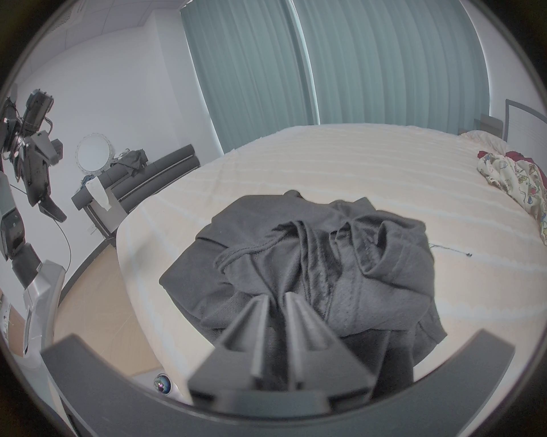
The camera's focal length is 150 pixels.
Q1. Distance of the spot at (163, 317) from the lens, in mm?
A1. Somewhere near 125 millimetres.

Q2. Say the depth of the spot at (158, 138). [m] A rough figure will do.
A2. About 1.52 metres from the camera.

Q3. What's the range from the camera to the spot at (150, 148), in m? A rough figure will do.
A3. Approximately 1.47 metres.

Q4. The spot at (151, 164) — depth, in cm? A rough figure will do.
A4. Close to 142 centimetres.

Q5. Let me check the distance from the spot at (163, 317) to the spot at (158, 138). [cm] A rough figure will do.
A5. I get 232 centimetres.

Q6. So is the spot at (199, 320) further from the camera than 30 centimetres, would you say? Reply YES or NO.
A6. NO

